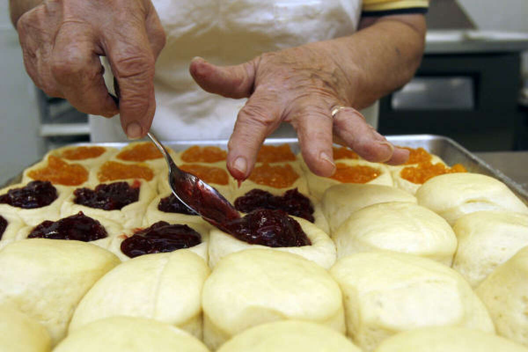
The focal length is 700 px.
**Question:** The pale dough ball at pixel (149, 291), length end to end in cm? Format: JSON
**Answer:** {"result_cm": 6.6}

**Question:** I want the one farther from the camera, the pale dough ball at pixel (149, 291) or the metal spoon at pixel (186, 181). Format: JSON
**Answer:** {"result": "metal spoon"}

